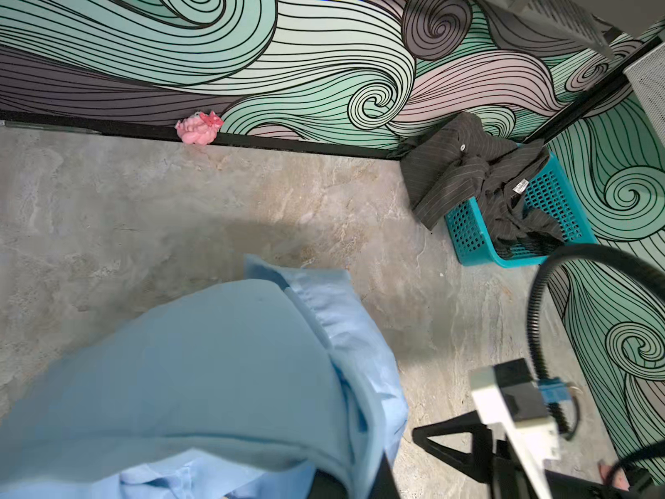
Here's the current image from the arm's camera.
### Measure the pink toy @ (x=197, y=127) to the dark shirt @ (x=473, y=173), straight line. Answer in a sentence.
Measured in 3D, the distance from the pink toy @ (x=197, y=127) to the dark shirt @ (x=473, y=173) is 0.46 meters.

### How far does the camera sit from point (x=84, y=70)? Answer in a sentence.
In camera coordinates, point (x=84, y=70) has a depth of 0.39 meters.

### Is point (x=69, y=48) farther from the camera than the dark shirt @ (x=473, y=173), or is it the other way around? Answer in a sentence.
Measured from the camera, the farther of point (x=69, y=48) and the dark shirt @ (x=473, y=173) is the dark shirt @ (x=473, y=173).

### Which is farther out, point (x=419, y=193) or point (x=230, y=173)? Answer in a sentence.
Of point (x=419, y=193) and point (x=230, y=173), the camera is farther from point (x=419, y=193).

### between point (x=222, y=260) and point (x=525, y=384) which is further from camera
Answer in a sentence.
Of the two, point (x=222, y=260) and point (x=525, y=384), the farther is point (x=222, y=260).

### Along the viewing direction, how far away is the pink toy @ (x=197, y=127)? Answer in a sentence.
The range from the camera to the pink toy @ (x=197, y=127) is 0.43 meters.

